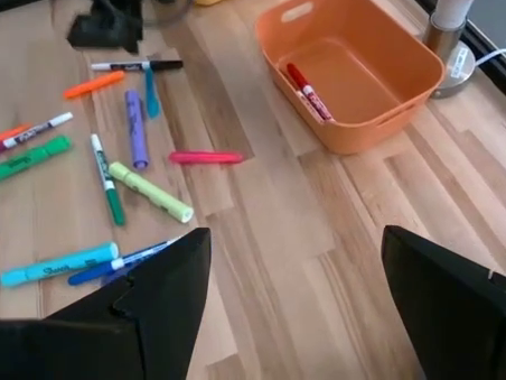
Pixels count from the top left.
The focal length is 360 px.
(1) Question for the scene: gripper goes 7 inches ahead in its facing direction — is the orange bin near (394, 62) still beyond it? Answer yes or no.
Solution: yes
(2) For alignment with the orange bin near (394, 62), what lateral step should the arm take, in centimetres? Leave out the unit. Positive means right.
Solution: 14.3
